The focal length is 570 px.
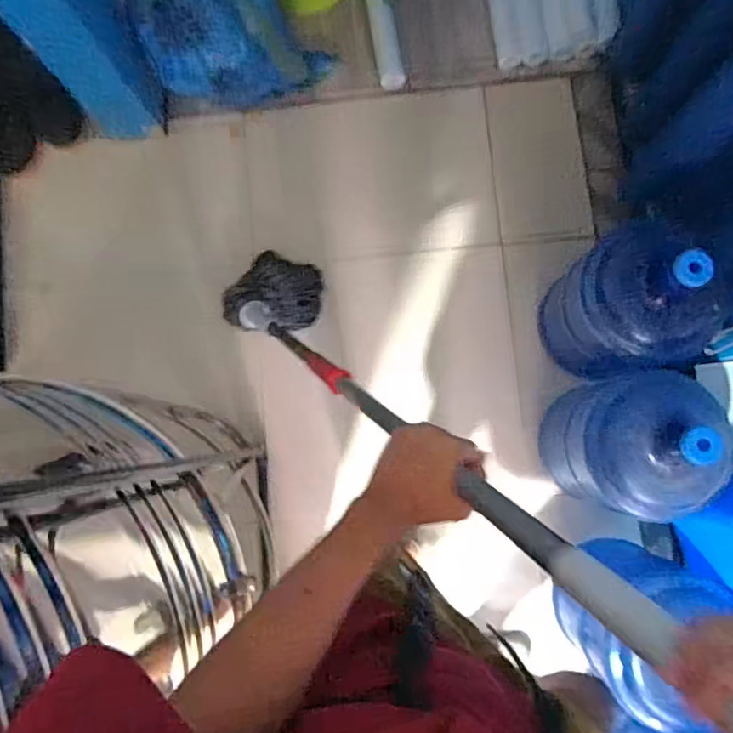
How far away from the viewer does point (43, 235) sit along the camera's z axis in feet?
4.406

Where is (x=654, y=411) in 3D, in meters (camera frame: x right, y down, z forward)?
(0.464, 0.072, 0.908)

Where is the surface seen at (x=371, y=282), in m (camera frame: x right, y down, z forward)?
(0.012, -0.190, 1.295)

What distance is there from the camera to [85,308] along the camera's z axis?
1.340m

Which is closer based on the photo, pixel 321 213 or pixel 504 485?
pixel 504 485

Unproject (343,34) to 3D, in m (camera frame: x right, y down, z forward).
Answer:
(-0.054, -0.793, 1.369)

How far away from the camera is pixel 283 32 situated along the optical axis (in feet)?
4.241

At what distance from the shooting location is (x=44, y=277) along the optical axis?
1.337 metres

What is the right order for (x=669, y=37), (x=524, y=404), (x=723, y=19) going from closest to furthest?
(x=723, y=19) < (x=669, y=37) < (x=524, y=404)

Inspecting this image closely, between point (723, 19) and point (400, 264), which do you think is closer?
point (723, 19)

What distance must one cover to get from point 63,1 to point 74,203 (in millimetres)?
433

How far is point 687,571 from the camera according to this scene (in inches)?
38.95

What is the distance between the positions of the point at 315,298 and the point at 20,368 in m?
0.671

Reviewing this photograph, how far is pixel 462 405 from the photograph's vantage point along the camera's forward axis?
50.92 inches

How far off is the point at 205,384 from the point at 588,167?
1034mm

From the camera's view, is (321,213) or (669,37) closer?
(669,37)

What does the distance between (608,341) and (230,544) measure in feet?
2.336

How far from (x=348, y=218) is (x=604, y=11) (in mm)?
737

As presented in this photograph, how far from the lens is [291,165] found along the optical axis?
1363 mm

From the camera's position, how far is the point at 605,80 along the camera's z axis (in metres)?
1.284

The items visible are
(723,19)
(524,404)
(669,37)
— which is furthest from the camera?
(524,404)

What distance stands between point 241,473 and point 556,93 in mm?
1114

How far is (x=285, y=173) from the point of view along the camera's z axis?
1.370m
